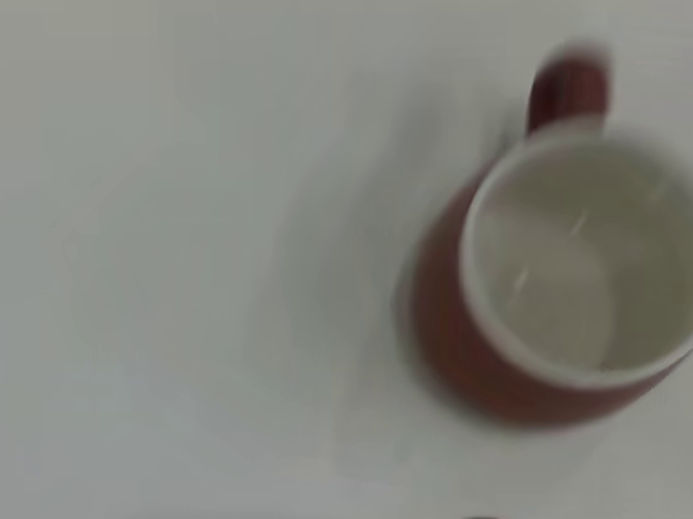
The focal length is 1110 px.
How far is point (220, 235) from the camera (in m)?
0.461
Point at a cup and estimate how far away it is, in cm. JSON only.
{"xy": [566, 285], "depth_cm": 41.0}
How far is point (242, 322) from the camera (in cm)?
45.3
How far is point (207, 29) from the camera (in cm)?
47.8
